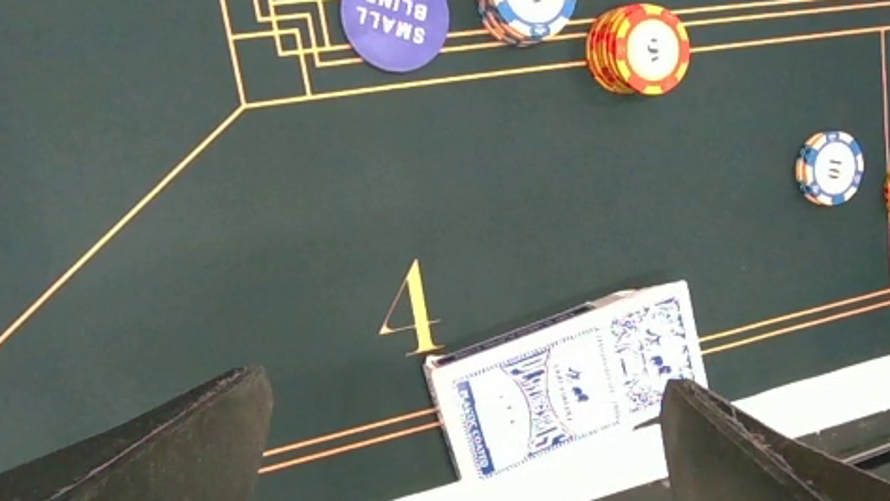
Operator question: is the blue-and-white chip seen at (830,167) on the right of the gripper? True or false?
true
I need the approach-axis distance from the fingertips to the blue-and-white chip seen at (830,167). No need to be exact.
around 24 centimeters
